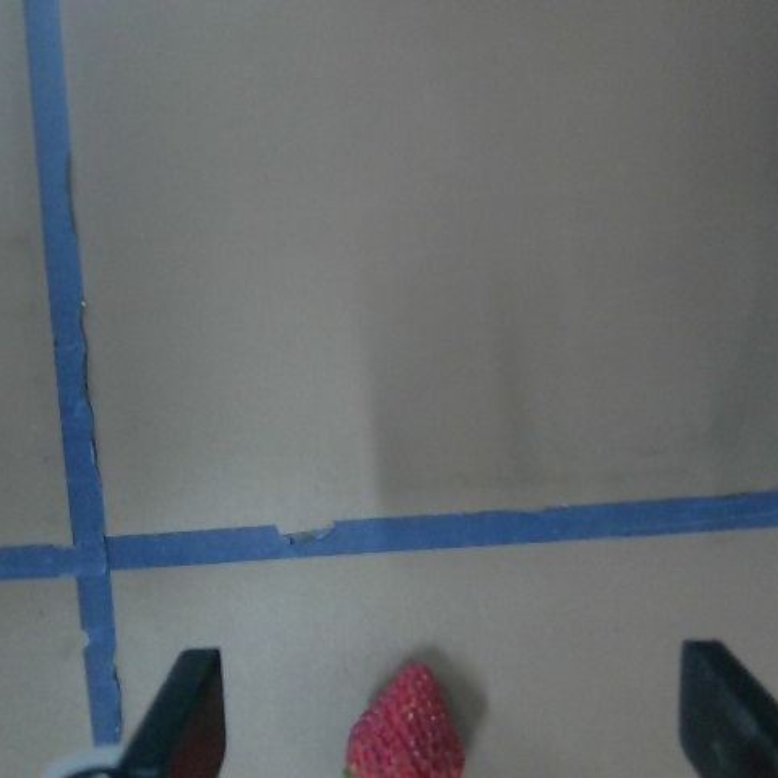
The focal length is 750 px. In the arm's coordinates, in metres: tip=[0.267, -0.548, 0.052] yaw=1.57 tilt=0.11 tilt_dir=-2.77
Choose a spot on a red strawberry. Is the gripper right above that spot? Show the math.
Red strawberry: at (404, 738)
Where the gripper would land: (442, 596)
Gap right in the picture ≈ -0.011 m
Gap up in the picture ≈ -0.031 m
Picture right, in the arm's axes = (cos(yaw), sin(yaw)) = (cos(1.57), sin(1.57)) = (0.001, 1.000)
Picture up, in the arm's axes = (-sin(yaw), cos(yaw)) = (-1.000, 0.001)
Move = gap right · picture right + gap up · picture up = -0.011 · (0.001, 1.000) + (-0.031) · (-1.000, 0.001) = (0.031, -0.011) m
Target = tip + move = (0.267, -0.548) + (0.031, -0.011) = (0.298, -0.559) m
Length of the move = √(0.031² + (-0.011)²) = 0.033 m
Lined up (within 0.02 m)? 0.033 ≥ 0.02, so no
